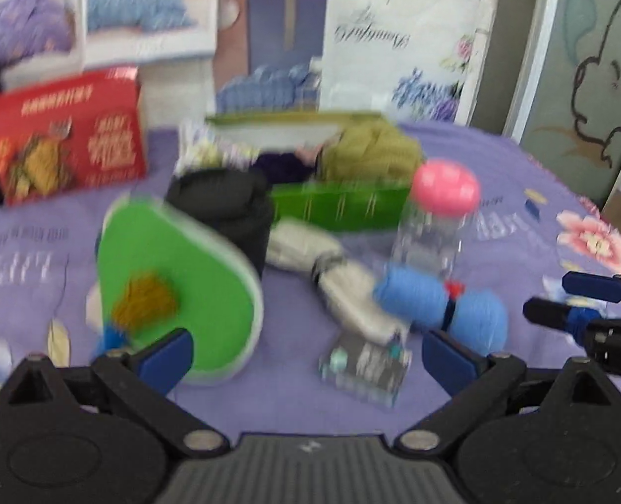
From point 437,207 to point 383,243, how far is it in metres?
0.131

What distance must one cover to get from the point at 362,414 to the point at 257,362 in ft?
0.306

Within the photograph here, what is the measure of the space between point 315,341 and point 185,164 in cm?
21.4

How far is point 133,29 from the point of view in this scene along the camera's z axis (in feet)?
1.385

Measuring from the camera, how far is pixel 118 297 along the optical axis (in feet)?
0.751

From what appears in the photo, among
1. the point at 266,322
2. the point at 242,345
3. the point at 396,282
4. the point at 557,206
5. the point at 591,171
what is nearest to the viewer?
the point at 242,345

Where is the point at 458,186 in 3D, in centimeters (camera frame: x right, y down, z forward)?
(12.9, -5.7, 30.1)

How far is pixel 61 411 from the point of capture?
5.8 centimetres

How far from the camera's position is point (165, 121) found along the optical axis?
0.555 m

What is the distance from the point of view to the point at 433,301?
29.7 centimetres

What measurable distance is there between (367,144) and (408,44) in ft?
1.059

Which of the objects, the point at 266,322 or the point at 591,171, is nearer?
the point at 266,322

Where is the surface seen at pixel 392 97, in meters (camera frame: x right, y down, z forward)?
(0.151, -0.284, 0.625)

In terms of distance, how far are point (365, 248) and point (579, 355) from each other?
10.70 inches

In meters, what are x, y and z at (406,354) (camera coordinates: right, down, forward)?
(0.076, 0.082, 0.281)

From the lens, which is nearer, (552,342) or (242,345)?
(242,345)

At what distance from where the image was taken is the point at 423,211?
0.318 metres

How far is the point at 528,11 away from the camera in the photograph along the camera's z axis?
1.343 meters

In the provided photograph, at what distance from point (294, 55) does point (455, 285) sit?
0.424 meters

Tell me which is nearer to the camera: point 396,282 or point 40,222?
point 396,282

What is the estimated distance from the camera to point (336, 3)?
0.489m

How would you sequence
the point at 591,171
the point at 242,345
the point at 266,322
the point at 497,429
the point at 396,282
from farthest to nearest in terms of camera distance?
the point at 591,171
the point at 266,322
the point at 396,282
the point at 242,345
the point at 497,429

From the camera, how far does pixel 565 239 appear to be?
473 millimetres
